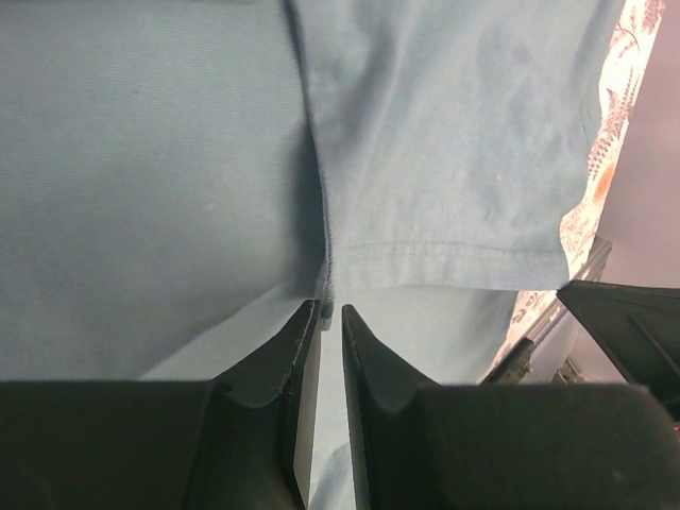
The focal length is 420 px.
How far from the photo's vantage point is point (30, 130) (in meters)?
0.090

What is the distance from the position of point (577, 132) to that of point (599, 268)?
0.329 metres

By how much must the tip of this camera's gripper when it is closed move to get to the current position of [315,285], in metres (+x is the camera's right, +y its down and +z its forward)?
(-0.006, -0.007, 0.026)

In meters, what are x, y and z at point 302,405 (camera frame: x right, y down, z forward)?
(-0.007, 0.034, 0.095)

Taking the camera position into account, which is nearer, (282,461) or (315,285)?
(282,461)

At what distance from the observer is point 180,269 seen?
12.9 centimetres

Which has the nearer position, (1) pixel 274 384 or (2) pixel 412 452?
(2) pixel 412 452

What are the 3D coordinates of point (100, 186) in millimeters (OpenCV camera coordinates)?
(-58, -18, 104)

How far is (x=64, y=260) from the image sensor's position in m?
0.105

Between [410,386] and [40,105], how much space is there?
0.316 feet

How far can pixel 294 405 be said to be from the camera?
8.3 cm

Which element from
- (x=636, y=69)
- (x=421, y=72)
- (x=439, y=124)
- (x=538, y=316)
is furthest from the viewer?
(x=538, y=316)

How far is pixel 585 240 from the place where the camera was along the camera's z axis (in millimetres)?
450

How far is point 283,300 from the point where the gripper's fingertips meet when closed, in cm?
2.5

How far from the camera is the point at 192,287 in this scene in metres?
0.135

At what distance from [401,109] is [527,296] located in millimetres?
281

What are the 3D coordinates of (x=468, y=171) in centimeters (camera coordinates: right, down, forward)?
(7.0, -4.5, 21.2)

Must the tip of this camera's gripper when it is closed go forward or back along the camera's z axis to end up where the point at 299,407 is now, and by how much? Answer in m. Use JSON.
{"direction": "back", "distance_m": 0.059}

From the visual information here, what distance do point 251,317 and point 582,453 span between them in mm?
138

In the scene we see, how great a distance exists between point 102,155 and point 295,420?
3.06 inches

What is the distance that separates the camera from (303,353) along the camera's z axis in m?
0.099

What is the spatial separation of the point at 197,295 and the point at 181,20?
0.080m

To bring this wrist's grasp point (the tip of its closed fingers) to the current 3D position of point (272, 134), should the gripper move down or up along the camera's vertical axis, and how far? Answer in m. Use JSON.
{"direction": "up", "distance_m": 0.057}

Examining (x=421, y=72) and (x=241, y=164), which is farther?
(x=421, y=72)

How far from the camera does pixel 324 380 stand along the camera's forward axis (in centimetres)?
21.3

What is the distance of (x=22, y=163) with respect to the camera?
0.299 ft

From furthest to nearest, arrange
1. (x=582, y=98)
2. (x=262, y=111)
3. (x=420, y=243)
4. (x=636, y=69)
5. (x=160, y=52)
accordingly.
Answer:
(x=636, y=69) → (x=582, y=98) → (x=420, y=243) → (x=262, y=111) → (x=160, y=52)
